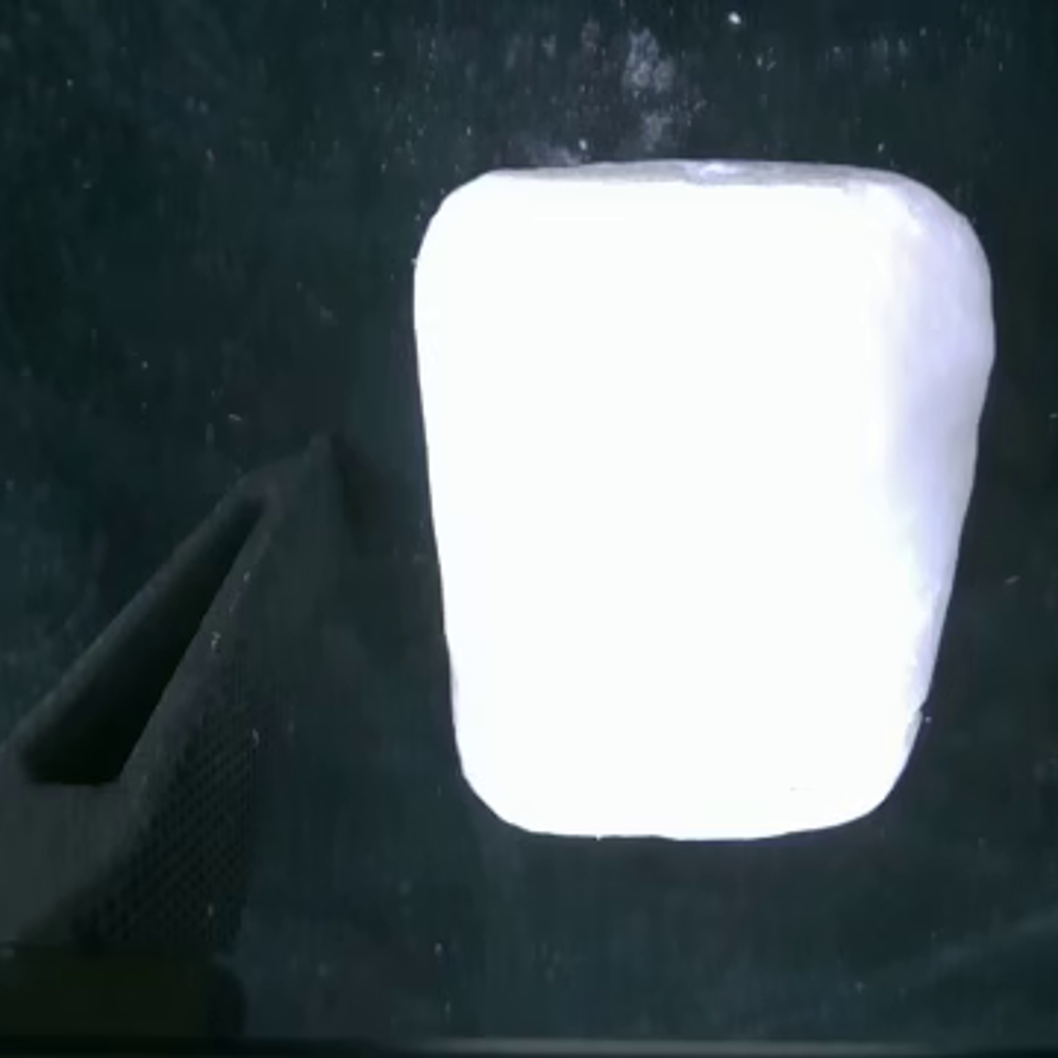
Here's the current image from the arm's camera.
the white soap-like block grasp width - 5.8 cm
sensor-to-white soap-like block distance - 9.0 cm
